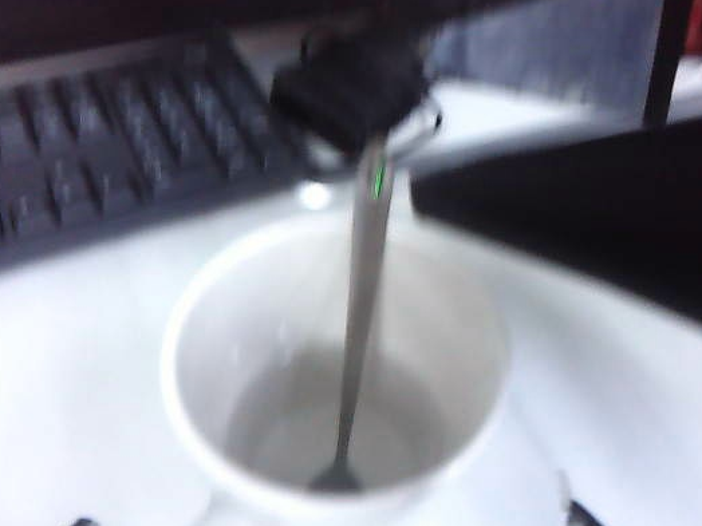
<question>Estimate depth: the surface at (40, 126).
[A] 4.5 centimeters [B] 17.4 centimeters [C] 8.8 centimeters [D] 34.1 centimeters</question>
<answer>[D]</answer>
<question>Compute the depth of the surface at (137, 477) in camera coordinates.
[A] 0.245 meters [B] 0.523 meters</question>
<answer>[A]</answer>
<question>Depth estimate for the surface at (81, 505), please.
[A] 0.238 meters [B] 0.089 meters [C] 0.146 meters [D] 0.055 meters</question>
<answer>[A]</answer>
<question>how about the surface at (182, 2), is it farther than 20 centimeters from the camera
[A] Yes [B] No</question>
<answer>[A]</answer>
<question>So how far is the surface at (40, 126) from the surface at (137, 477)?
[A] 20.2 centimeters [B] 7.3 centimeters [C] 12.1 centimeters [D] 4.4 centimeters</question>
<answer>[A]</answer>
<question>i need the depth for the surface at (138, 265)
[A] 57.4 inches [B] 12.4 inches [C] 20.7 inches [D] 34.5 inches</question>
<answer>[B]</answer>
